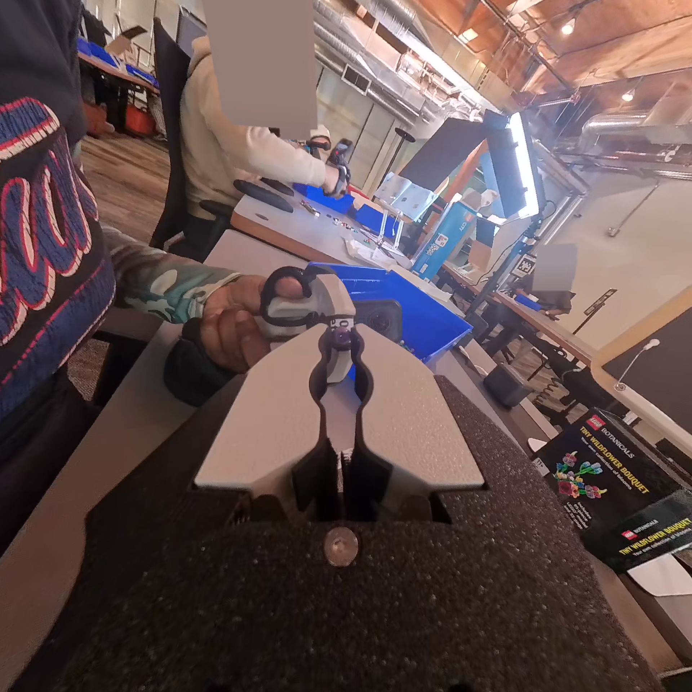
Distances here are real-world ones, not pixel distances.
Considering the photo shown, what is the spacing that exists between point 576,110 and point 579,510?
5.76m

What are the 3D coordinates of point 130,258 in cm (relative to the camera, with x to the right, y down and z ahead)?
(-18.7, -7.6, 25.2)

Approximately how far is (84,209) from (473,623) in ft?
0.89

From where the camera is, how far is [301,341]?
0.368 feet

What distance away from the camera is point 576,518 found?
0.37 meters

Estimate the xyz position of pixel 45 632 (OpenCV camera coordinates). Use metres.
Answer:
(-0.137, 0.131, 0.132)

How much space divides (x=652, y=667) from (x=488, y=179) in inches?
42.94

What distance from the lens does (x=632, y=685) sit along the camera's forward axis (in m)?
0.04

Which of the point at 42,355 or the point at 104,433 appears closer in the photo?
the point at 42,355

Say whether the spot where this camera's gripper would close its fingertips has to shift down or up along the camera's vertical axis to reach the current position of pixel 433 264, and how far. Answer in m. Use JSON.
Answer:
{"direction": "up", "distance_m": 0.244}

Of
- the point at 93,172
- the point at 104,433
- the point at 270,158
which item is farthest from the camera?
the point at 93,172

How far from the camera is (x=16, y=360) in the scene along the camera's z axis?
5.85 inches

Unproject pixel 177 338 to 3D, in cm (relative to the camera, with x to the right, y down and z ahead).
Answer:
(-17.9, -0.8, 30.8)

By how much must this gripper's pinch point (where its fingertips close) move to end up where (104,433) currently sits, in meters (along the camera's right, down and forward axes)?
(-0.172, 0.071, 0.064)

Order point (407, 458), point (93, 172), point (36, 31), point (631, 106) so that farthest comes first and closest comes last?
point (631, 106), point (93, 172), point (36, 31), point (407, 458)

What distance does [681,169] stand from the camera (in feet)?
11.98

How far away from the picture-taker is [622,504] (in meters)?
0.34

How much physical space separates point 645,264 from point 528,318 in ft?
11.54

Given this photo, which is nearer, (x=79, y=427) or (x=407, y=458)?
(x=407, y=458)

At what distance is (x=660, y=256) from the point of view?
147.95 inches

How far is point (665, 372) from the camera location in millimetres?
419

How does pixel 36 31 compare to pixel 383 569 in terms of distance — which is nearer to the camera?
pixel 383 569

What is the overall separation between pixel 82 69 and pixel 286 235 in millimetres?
4236

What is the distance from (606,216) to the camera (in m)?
4.51

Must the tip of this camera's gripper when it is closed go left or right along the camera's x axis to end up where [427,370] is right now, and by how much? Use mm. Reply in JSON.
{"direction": "right", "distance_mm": 29}

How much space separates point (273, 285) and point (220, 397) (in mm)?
120

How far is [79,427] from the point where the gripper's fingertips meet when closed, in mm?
229
